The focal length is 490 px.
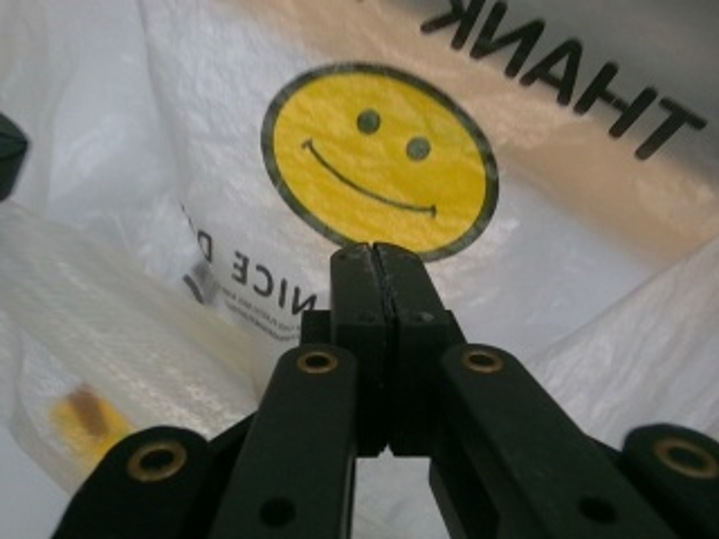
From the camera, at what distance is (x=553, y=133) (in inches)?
9.02

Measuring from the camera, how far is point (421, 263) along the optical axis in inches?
4.41

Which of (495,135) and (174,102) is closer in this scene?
(495,135)

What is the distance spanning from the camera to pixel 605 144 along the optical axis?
0.733 feet

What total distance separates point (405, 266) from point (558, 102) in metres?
0.159

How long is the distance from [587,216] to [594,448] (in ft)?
0.662

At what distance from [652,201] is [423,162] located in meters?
0.106

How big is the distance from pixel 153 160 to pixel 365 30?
0.174 m

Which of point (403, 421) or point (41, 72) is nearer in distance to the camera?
point (403, 421)

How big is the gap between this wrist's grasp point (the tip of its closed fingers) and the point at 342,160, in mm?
151

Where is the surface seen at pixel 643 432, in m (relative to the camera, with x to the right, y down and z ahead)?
(0.036, 0.021, 0.062)

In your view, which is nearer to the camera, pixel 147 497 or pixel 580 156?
pixel 147 497

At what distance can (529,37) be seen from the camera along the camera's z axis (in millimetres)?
215

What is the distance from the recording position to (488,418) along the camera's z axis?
0.205ft

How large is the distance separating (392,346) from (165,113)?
306mm

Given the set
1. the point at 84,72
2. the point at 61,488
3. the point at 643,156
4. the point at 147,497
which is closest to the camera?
the point at 147,497

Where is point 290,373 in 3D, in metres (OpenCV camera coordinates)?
(-0.010, 0.015, 0.072)

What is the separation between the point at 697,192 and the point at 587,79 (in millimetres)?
69

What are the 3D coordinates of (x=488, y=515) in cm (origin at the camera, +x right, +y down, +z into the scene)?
(1.8, 3.4, 6.7)

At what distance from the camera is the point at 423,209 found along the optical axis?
0.800 feet

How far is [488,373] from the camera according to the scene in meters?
0.072

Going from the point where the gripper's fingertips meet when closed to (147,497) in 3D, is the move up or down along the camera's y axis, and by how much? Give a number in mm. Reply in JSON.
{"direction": "down", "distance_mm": 18}

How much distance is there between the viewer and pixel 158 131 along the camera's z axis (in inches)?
13.08

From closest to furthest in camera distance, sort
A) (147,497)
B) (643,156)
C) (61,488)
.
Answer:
1. (147,497)
2. (643,156)
3. (61,488)

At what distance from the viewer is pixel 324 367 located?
76 millimetres

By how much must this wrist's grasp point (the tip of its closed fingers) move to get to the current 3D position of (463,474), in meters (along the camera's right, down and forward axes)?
(0.010, 0.024, -0.041)

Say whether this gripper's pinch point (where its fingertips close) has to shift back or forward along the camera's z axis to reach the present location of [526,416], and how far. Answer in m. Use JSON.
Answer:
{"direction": "back", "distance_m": 0.049}
